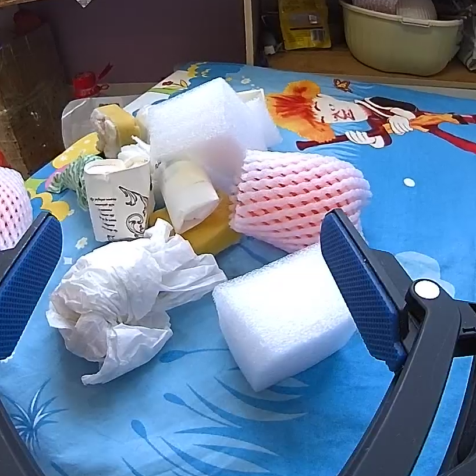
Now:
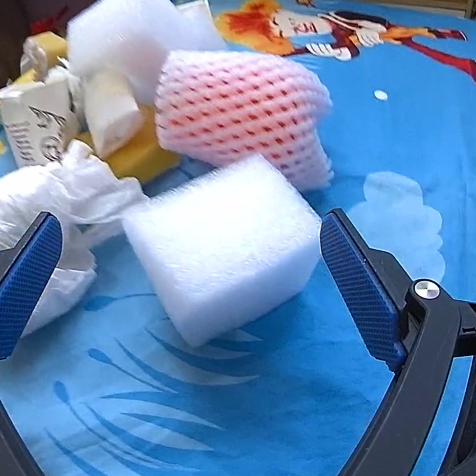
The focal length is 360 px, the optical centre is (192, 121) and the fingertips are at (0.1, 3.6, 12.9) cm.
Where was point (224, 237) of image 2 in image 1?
[297, 307]
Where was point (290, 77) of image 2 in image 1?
[344, 178]
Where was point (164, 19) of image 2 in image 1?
[239, 118]
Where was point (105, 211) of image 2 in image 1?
[187, 282]
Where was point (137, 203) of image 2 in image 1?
[213, 276]
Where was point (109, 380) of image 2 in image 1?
[182, 418]
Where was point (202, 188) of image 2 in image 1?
[278, 269]
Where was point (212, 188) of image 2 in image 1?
[285, 270]
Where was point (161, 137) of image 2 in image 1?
[236, 222]
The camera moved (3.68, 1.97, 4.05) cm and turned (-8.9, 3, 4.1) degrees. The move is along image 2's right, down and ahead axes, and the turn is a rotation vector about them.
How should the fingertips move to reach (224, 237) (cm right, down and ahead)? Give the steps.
In image 1: (297, 307)
Lens distortion: too large to triangulate
Depth by eye ≈ 13.1 cm
Right of the camera ≈ 1.2 cm
Down from the camera ≈ 4.4 cm
Offset = (right, down, depth) − fingertips = (1.2, 4.4, 13.1) − (0.1, 3.6, 12.9) = (1.1, 0.8, 0.2) cm
Would closing now pinch that exact spot? yes
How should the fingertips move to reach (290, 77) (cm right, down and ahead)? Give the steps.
In image 1: (344, 178)
Lens distortion: too large to triangulate
Depth by eye ≈ 19.1 cm
Right of the camera = (x − centre x) × depth / focal length = (290 − 192) × 19.1 / 360 = 5.2 cm
Down from the camera = (y − centre y) × depth / focal length = (77 − 121) × 19.1 / 360 = -2.3 cm
Offset = (right, down, depth) − fingertips = (5.2, -2.3, 19.1) − (0.1, 3.6, 12.9) = (5.1, -5.9, 6.2) cm
Would closing now pinch that exact spot? no
